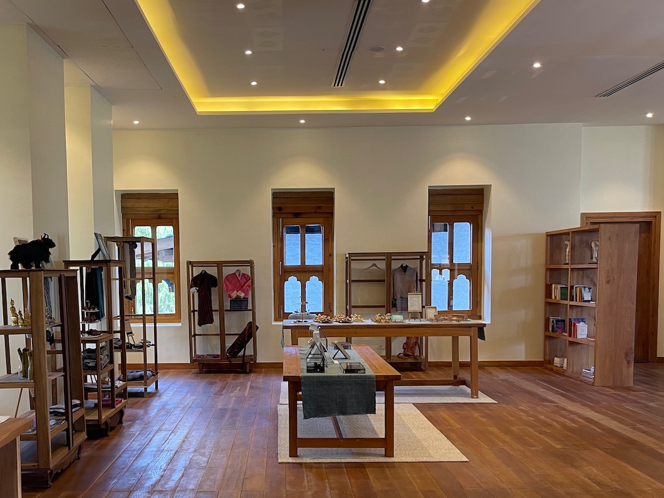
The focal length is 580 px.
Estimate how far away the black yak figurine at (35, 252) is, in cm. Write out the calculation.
Endpoints: (11, 261), (56, 244)
Actual size: about 33.6 cm
Size in pixels = sqrt((56 - 11)^2 + (261 - 244)^2) = 48 px
Depth = focal length * actual size / size in pixels = 580 * 33.6 / 48 = 406.0 cm
